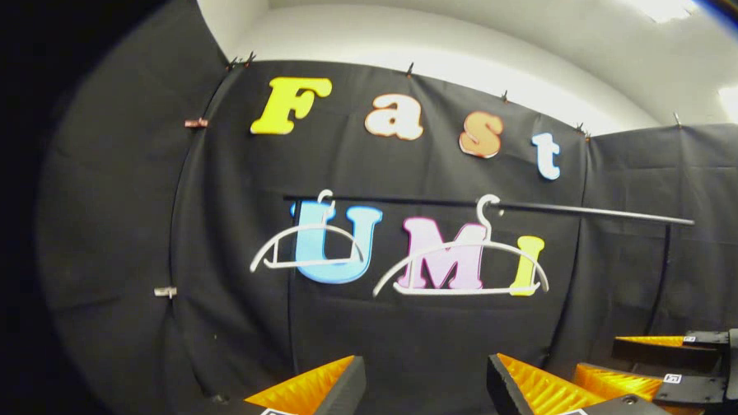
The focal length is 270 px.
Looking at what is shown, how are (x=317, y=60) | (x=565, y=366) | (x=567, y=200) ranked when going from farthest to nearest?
(x=317, y=60) > (x=567, y=200) > (x=565, y=366)

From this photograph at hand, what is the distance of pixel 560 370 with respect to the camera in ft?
2.165

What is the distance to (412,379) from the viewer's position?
83.6 cm

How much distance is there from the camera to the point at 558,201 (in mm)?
946

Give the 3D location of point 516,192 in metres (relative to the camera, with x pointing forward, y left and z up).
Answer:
(0.989, -0.619, 0.089)

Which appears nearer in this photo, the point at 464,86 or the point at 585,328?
the point at 585,328

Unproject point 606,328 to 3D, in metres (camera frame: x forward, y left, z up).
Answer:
(0.587, -0.887, -0.513)

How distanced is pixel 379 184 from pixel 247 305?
0.730 m

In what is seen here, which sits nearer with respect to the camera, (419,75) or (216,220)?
(216,220)

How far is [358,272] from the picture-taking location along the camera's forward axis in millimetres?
891

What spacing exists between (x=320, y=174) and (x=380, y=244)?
0.365 m

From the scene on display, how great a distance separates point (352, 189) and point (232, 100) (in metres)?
0.772

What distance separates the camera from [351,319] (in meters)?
0.882

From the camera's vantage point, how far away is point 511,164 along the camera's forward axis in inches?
39.98

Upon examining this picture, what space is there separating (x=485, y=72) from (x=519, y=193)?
3.701 feet

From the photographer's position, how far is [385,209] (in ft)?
3.111

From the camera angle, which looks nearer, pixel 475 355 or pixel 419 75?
pixel 475 355

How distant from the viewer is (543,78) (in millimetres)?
1437

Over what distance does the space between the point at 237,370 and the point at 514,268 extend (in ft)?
4.264

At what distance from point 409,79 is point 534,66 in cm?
125.7

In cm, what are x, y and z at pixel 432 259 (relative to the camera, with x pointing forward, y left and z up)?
(91.5, -22.6, -21.5)

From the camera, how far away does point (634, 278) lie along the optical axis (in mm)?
579

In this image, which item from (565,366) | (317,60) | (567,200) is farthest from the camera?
(317,60)
